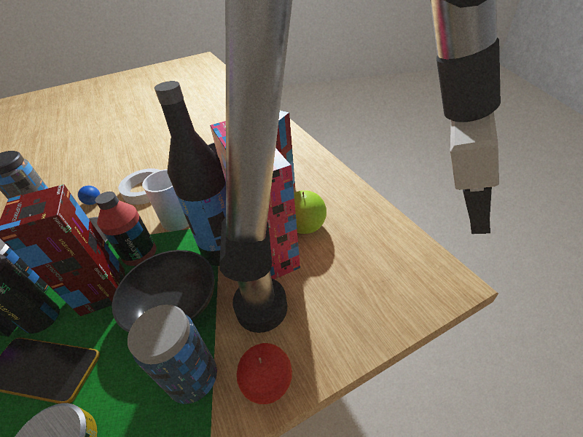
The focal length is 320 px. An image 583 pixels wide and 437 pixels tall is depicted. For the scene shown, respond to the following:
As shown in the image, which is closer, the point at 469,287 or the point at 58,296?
the point at 469,287

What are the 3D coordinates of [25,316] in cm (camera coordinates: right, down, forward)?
(-38.5, 14.2, 46.5)

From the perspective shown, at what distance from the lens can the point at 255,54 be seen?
227 millimetres

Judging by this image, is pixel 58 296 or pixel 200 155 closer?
pixel 200 155

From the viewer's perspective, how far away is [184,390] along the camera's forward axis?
37.4 centimetres

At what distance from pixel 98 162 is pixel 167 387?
0.701 m

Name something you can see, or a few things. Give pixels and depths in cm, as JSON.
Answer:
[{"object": "phone", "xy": [45, 369], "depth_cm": 44.5}, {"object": "ball", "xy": [88, 194], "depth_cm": 69.2}, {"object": "jar", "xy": [173, 353], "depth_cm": 32.7}, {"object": "mug", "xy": [165, 201], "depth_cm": 58.8}]

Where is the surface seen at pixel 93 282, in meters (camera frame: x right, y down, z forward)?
(-0.295, 0.095, 0.479)

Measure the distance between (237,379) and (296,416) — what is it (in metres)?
0.086

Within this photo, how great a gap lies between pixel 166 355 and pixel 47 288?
1.228ft

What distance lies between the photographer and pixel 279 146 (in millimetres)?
609

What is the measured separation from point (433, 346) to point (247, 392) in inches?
47.78

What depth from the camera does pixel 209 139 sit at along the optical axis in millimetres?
895

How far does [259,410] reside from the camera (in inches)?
15.70

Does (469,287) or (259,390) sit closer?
(259,390)

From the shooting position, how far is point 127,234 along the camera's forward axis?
0.532 meters

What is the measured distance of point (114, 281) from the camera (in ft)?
1.657

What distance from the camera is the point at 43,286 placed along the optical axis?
0.544 m
